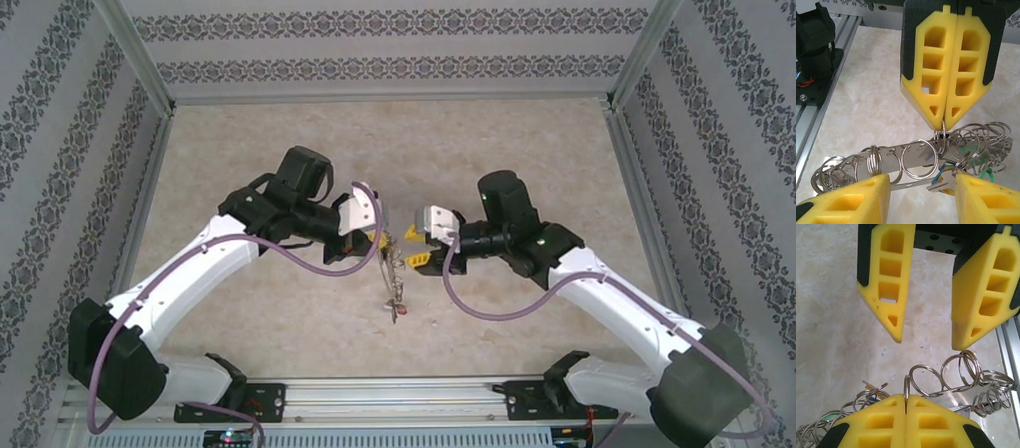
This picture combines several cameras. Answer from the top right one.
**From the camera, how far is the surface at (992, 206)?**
Looks like 70 mm.

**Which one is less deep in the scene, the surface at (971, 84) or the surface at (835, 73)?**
Going with the surface at (971, 84).

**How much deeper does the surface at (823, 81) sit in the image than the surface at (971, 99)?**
My estimate is 319 mm.

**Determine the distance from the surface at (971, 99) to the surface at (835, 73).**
Looks like 422 mm.

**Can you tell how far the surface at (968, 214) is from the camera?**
The depth is 67 mm.

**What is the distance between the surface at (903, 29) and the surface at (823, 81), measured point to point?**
About 380 mm apart.

